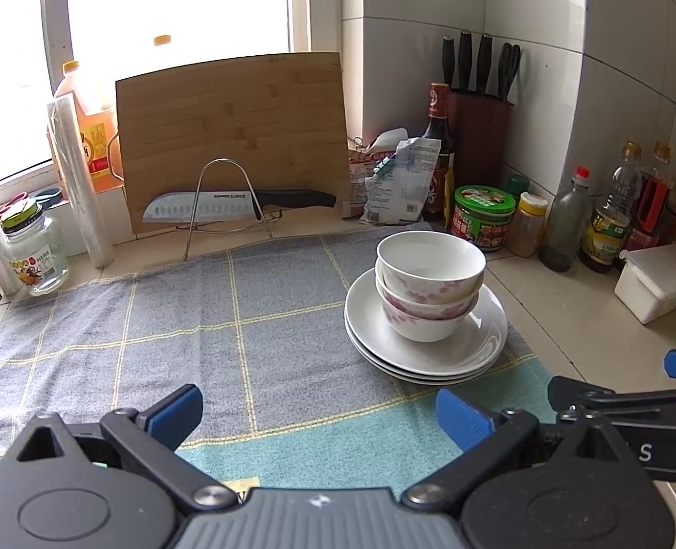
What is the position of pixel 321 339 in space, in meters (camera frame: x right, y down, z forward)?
(-0.018, 0.074, 0.413)

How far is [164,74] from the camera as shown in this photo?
450mm

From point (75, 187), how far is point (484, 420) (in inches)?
23.61

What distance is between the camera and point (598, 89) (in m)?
0.419

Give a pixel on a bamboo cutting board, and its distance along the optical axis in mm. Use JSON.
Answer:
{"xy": [231, 134], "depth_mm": 510}

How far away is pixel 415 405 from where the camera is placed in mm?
342

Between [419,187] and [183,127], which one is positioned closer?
[183,127]

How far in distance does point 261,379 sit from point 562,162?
546 mm

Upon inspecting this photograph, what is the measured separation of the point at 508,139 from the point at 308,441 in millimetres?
613

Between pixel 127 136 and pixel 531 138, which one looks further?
pixel 531 138

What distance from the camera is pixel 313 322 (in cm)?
43.6

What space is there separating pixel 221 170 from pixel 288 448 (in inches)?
15.76

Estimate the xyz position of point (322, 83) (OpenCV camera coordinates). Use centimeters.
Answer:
(-2.1, -30.2, 52.3)

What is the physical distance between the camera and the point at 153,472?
2.43 inches

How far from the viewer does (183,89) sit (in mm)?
467

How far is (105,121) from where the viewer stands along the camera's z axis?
0.482 m

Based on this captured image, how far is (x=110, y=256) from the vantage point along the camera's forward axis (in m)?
0.542

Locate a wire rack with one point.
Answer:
(226,203)
